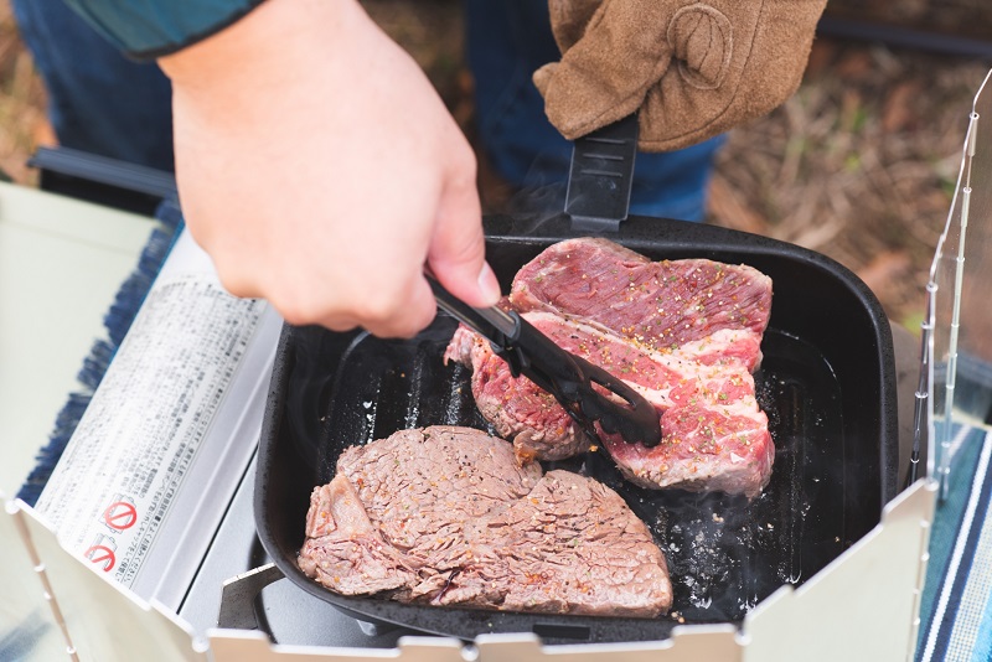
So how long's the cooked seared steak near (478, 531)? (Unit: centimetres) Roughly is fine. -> Approximately 13 centimeters.
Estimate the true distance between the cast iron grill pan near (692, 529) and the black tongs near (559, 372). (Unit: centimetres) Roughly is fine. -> Approximately 9 centimeters.
